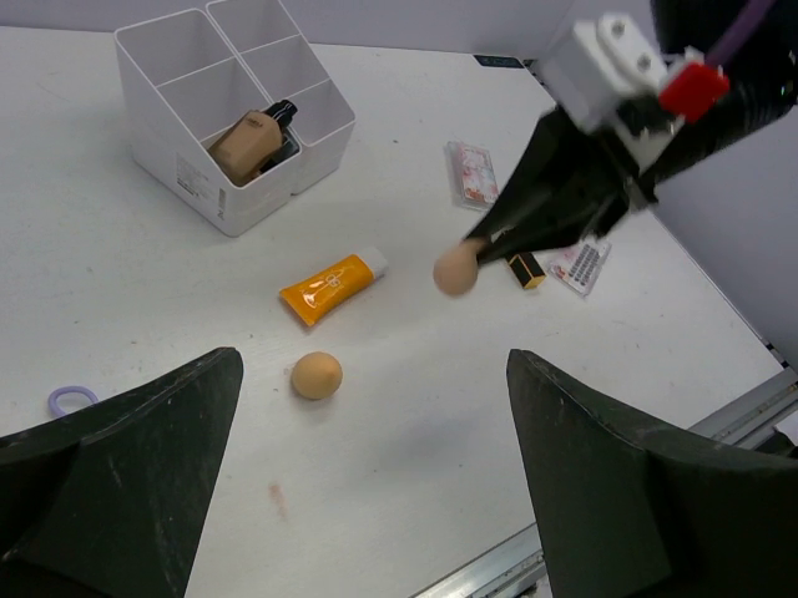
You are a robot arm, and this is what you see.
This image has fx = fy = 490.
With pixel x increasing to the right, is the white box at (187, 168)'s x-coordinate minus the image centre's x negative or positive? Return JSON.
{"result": "negative"}
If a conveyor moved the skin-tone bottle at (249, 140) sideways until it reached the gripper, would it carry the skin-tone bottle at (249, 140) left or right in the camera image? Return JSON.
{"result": "right"}
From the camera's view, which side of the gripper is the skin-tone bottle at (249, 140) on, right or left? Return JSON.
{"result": "left"}
